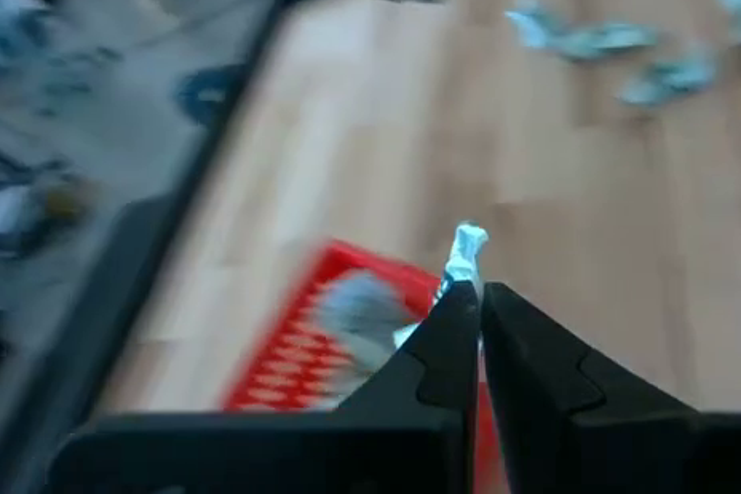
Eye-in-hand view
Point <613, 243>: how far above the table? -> 0.0 centimetres.
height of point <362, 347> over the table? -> 3.9 centimetres.
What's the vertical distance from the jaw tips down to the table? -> 12.6 centimetres.
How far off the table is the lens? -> 21.9 centimetres.
